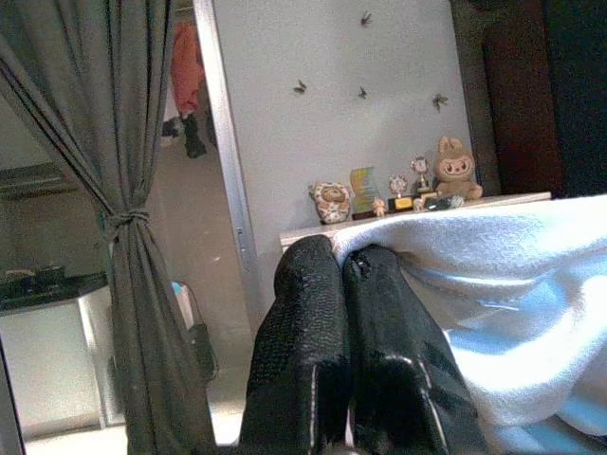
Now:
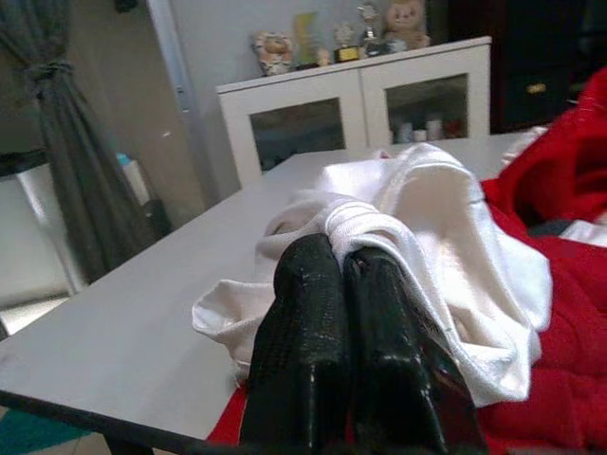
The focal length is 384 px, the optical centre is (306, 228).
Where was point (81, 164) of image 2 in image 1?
[141, 302]
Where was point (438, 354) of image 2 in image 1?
on the gripper
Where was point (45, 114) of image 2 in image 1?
[117, 255]
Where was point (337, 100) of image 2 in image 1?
hidden
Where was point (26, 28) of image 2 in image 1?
[117, 183]
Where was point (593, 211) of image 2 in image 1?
out of view
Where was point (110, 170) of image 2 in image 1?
[167, 309]
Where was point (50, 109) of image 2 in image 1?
[123, 251]
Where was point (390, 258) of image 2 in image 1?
on the gripper
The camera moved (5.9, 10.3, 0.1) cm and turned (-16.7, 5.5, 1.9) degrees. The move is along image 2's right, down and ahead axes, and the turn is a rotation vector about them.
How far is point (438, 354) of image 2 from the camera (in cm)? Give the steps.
In image 1: it moves with the camera, so can't triangulate
Estimated depth ≈ 6.2 cm
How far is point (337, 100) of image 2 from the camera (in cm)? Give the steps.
In image 1: hidden, so can't triangulate
Estimated depth ≈ 102.2 cm
